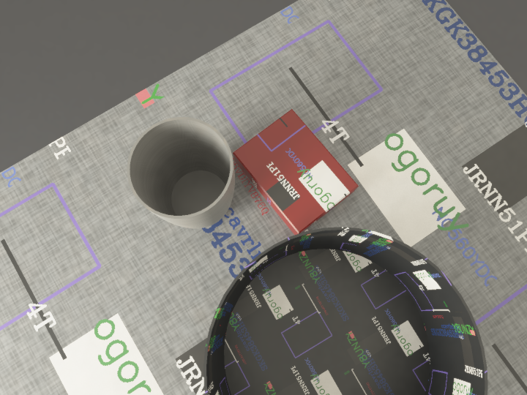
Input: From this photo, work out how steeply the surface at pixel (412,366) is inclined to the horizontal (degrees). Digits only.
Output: 0
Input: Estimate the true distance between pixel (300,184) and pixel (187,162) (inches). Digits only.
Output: 2.7
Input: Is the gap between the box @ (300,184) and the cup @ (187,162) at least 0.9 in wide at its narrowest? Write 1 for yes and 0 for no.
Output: 0
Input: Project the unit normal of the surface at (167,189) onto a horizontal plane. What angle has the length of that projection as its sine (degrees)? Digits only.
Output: 80
